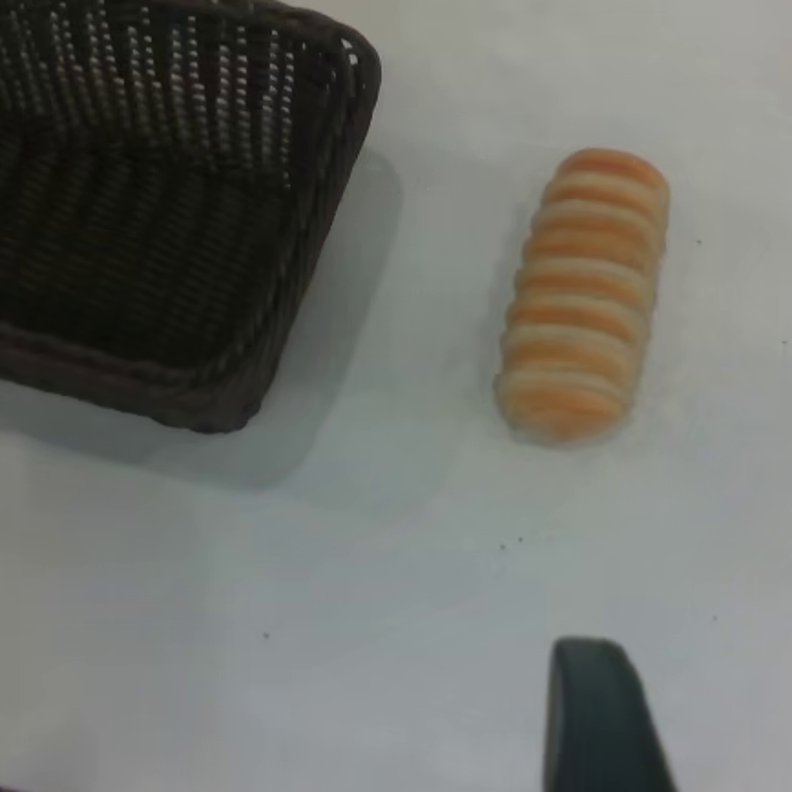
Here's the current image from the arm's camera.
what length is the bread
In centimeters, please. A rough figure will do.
The true length of the bread, not its pixel size, is 14 centimetres.

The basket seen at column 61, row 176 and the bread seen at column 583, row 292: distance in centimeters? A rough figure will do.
The distance of the basket from the bread is about 28 centimetres.

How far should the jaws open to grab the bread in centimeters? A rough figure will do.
The bread measures 6 centimetres across.

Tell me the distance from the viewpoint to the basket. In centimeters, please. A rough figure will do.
Measured from the camera, the basket is 58 centimetres away.

